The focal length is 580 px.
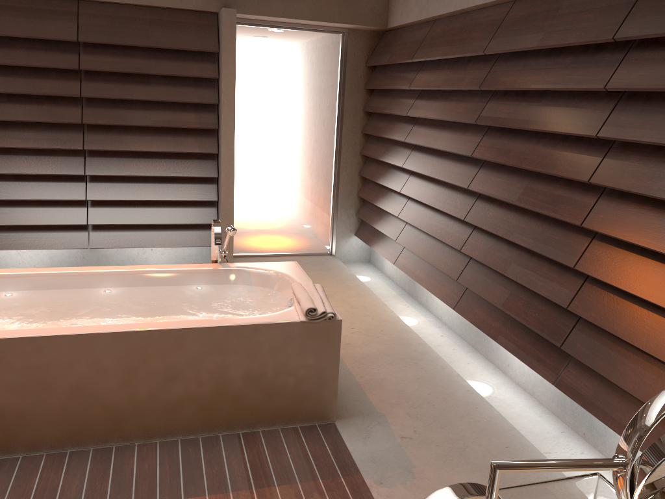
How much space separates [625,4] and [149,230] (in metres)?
3.59

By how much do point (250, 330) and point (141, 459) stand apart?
66 cm

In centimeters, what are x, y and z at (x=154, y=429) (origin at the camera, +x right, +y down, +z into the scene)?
(-74, 75, 239)

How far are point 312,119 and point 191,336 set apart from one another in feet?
10.2

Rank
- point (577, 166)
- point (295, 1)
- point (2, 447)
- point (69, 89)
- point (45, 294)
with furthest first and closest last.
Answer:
point (295, 1) → point (69, 89) → point (45, 294) → point (577, 166) → point (2, 447)

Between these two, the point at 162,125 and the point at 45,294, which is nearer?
the point at 45,294

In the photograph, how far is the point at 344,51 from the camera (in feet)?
16.1

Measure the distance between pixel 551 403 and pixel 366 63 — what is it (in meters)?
3.25

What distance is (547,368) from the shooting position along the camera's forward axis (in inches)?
108

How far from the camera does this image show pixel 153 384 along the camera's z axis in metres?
2.34

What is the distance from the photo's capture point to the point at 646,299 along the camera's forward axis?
2.14 metres

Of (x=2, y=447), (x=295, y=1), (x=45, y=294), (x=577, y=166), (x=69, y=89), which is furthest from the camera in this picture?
(x=295, y=1)

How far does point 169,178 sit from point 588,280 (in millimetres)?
3226

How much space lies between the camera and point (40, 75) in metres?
4.11

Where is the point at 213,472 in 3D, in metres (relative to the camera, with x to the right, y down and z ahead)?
(-0.46, 0.86, 2.23)

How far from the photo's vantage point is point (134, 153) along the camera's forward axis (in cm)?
444

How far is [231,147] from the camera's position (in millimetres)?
4375

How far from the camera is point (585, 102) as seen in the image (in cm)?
253

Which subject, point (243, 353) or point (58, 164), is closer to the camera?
point (243, 353)

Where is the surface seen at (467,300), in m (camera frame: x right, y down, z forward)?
(0.82, 0.31, 3.49)

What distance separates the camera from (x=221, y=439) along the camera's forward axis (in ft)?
8.02

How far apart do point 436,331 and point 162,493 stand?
2.28 meters
